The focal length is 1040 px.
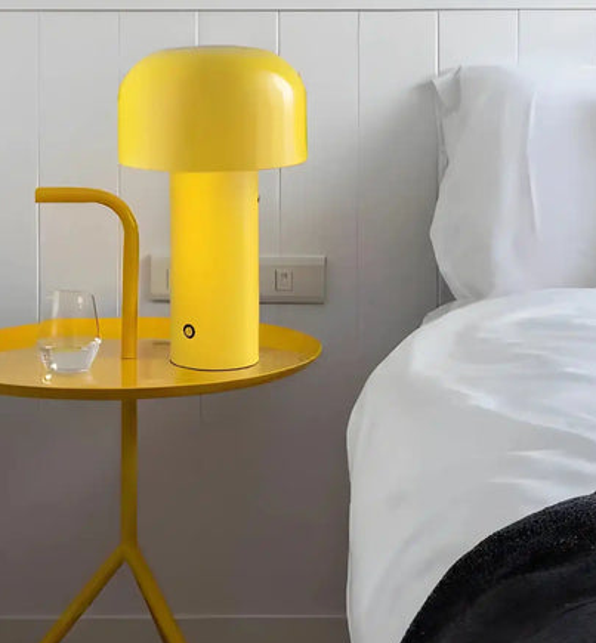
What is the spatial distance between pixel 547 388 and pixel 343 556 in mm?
1020

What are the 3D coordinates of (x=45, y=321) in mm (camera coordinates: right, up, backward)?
(-359, 0, -1495)

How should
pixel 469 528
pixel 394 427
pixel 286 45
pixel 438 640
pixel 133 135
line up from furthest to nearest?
pixel 286 45 → pixel 133 135 → pixel 394 427 → pixel 469 528 → pixel 438 640

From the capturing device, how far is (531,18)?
1.82 m

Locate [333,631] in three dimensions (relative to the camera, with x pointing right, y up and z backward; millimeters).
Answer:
(65, -559, -1895)

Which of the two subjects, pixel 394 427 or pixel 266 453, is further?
pixel 266 453

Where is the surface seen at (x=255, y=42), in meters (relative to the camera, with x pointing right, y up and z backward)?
(-0.08, 0.49, -1.83)

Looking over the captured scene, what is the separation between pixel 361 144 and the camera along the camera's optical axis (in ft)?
6.04

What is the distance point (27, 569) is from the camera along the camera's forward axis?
1904 mm

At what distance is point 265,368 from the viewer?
4.86 ft

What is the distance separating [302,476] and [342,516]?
0.10m

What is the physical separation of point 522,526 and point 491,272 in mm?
1012

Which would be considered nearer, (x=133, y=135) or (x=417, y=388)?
(x=417, y=388)

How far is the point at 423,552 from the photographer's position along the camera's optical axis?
746mm

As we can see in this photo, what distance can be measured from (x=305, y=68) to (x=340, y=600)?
0.96 m

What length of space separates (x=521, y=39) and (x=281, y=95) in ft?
1.97

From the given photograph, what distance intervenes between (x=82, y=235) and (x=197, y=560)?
62 centimetres

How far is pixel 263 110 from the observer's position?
1.42 meters

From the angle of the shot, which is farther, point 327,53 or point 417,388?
point 327,53

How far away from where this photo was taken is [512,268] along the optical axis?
5.18 feet

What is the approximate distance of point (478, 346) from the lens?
1.19 metres

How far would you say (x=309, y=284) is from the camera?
6.06 ft

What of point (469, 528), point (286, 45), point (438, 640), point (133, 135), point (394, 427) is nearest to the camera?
point (438, 640)
